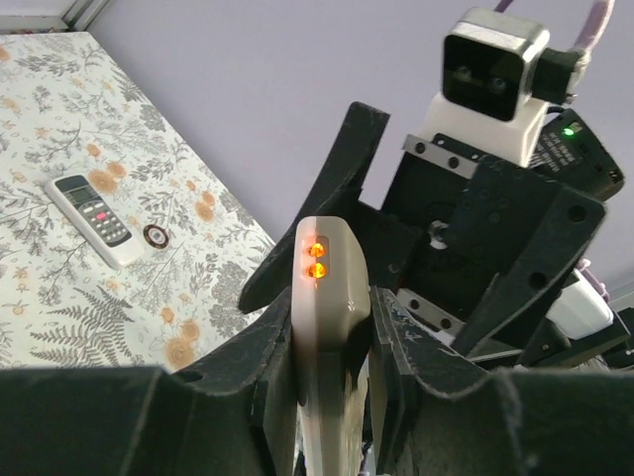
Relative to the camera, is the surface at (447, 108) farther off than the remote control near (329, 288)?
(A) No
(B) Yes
B

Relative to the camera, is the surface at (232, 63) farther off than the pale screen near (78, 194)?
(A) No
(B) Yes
B

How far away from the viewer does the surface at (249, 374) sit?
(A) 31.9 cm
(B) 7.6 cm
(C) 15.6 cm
B

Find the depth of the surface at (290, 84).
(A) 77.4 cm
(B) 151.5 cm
A

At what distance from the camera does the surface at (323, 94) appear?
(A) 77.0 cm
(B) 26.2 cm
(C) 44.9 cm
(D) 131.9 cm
A

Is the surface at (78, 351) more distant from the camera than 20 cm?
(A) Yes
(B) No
A

